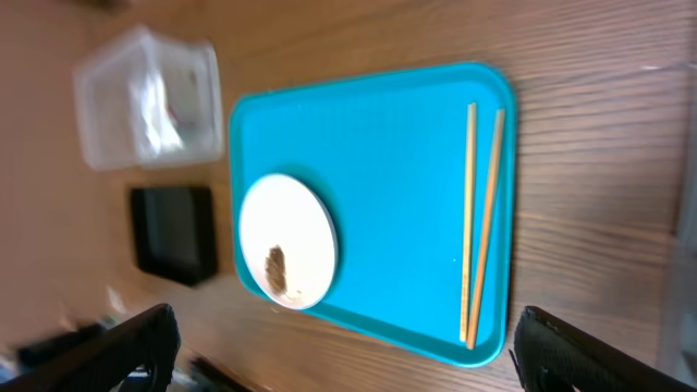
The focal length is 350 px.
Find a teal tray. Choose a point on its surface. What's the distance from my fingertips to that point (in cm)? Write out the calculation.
Where the fingertips would meet: pixel (344, 324), depth ≈ 9.5 cm
Teal tray: pixel (364, 135), depth ≈ 42.3 cm
Forward = object depth - fingertip depth = 42.3 - 9.5 = 32.8 cm
Right of the fingertips ≈ 2.3 cm
Down from the fingertips ≈ -10.5 cm
Total distance = √(forward² + right² + down²) = √(32.8² + 2.3² + (-10.5)²) = 34.5 cm
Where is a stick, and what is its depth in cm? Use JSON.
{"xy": [499, 112], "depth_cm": 32.4}
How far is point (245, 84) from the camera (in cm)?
55.4
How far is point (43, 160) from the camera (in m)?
0.889
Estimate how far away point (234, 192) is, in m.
0.586
